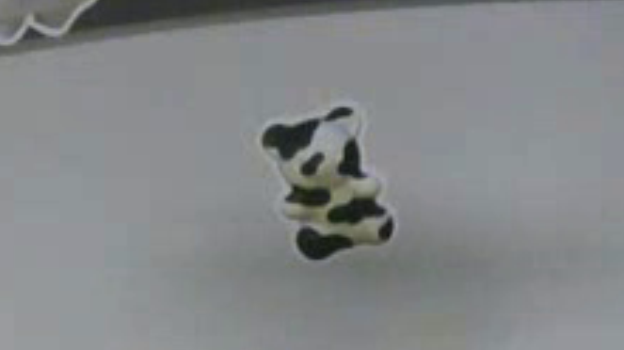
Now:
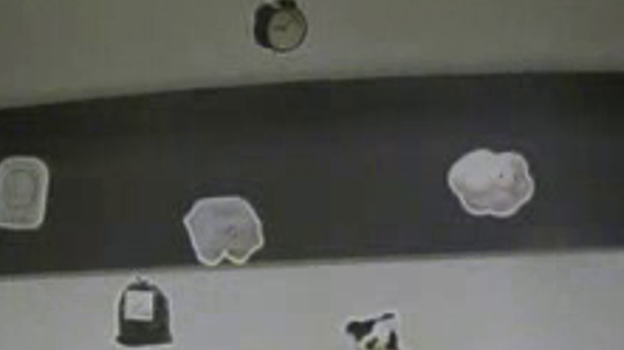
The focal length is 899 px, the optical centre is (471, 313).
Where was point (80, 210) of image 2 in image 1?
out of view
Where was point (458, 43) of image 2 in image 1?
out of view
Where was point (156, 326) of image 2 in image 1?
out of view
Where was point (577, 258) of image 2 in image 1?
out of view
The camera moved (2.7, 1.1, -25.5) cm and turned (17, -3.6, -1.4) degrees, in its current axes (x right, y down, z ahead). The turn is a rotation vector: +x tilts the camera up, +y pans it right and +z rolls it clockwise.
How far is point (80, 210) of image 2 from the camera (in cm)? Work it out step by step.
In image 1: out of view, so can't triangulate
Depth by eye ≈ 54.0 cm
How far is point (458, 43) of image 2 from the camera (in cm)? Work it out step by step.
In image 1: out of view, so can't triangulate
Depth by eye ≈ 54.7 cm
